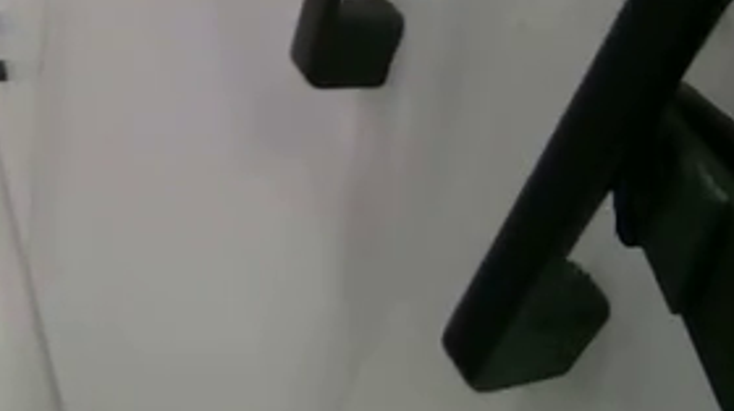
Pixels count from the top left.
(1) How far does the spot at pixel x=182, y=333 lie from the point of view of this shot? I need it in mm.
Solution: Around 348 millimeters.
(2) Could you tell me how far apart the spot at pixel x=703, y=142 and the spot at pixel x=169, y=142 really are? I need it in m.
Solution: Around 0.256 meters.
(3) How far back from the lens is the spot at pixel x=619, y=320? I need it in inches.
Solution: Around 6.1 inches.
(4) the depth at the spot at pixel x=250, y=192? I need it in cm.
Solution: Around 27.0 centimeters.
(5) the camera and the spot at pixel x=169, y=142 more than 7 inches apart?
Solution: Yes.
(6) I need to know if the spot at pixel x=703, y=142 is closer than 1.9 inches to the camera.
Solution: No.
